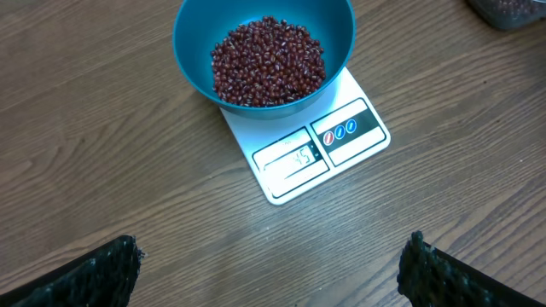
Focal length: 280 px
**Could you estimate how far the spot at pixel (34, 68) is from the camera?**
15.2 inches

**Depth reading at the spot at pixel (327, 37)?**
11.9 inches

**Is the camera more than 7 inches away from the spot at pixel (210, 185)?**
yes

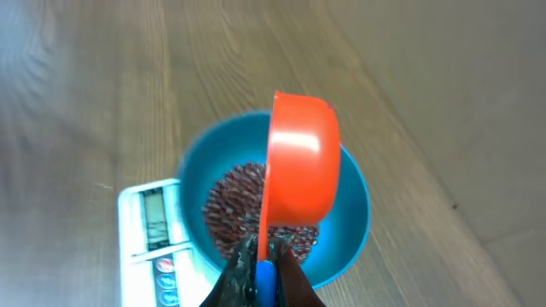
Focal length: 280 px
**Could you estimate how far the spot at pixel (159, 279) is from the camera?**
9.9 inches

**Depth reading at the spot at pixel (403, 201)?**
15.1 inches

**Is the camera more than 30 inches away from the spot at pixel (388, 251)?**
no

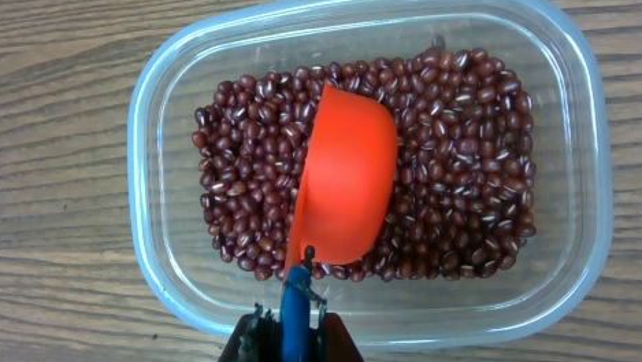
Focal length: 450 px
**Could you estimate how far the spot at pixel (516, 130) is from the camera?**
6.6 inches

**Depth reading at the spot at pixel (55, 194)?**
9.9 inches

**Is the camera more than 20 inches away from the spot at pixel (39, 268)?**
no

